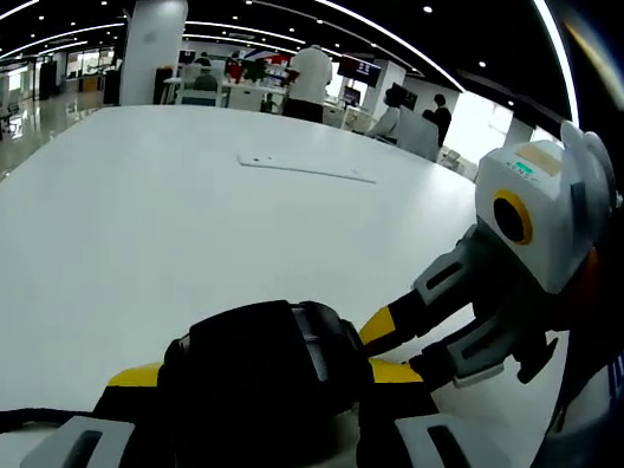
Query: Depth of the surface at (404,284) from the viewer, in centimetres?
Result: 25.8
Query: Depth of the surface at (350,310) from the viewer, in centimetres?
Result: 20.5
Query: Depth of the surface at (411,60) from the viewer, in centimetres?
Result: 487.1
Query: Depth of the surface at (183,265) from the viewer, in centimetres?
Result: 18.5
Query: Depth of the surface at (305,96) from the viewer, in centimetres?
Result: 258.9
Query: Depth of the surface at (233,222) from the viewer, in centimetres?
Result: 25.2
